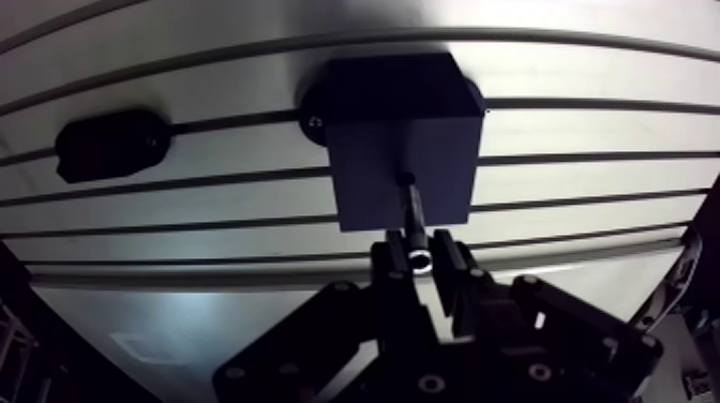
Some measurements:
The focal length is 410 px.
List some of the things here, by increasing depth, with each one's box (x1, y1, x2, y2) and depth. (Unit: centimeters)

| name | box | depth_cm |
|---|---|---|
| black plastic part | [298, 72, 483, 147] | 25.2 |
| black plastic part | [56, 109, 172, 183] | 25.4 |

